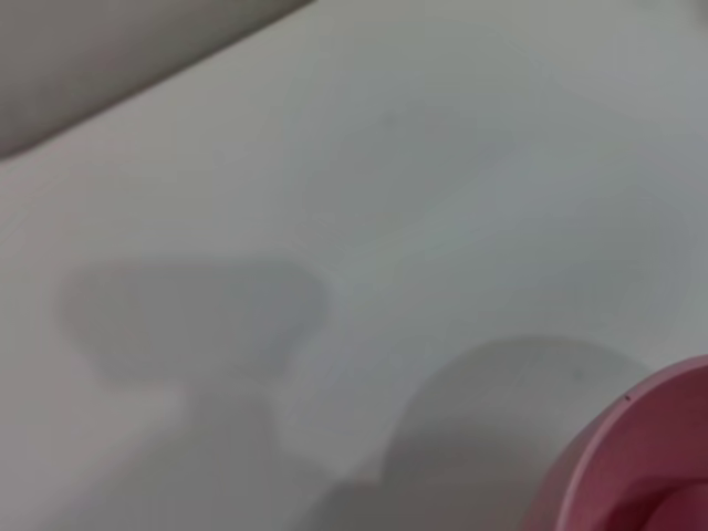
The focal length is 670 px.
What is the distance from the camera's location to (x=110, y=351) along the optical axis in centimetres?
26.5

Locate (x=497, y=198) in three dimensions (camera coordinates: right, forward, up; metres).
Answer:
(0.069, 0.310, 0.032)

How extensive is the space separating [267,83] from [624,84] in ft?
0.592

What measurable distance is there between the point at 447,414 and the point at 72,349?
0.149m

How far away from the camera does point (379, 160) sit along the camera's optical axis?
314mm

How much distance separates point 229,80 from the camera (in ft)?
1.074

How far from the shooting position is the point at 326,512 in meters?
0.247

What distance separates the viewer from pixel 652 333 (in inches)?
11.33

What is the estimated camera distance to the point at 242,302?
279 mm

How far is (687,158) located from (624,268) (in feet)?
0.241

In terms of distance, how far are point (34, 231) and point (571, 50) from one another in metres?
0.274

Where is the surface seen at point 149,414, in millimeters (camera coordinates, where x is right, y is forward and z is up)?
(-74, 256, -55)

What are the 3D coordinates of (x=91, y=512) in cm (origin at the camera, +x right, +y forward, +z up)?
(-9.0, 24.0, -8.6)

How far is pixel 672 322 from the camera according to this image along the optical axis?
0.953 ft

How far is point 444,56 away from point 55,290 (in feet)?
0.705

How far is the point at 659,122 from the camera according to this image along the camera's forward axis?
337 mm

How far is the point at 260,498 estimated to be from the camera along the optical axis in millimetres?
247

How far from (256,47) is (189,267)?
0.407ft
